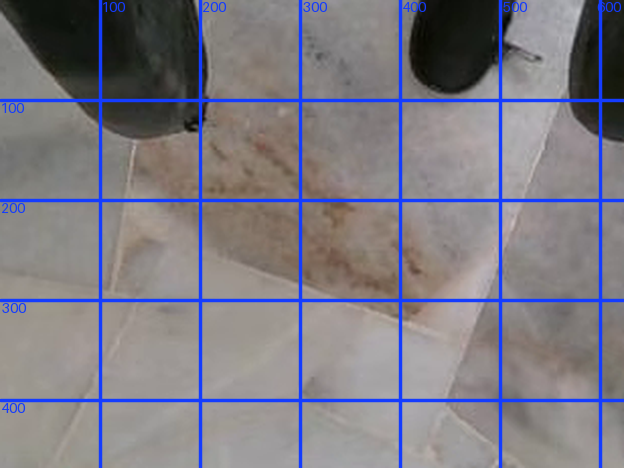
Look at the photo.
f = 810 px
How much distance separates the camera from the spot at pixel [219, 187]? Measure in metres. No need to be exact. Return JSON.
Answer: {"result_m": 0.68}
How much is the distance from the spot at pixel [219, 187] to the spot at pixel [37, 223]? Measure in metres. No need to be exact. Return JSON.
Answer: {"result_m": 0.15}
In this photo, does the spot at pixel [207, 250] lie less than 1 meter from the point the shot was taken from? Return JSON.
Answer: {"result": true}
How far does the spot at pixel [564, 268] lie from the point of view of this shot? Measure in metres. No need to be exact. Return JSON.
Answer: {"result_m": 0.65}
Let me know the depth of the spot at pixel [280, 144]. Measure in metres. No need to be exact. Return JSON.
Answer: {"result_m": 0.67}
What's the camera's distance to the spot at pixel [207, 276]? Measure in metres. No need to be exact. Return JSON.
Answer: {"result_m": 0.68}
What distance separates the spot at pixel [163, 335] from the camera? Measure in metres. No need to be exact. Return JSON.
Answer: {"result_m": 0.67}
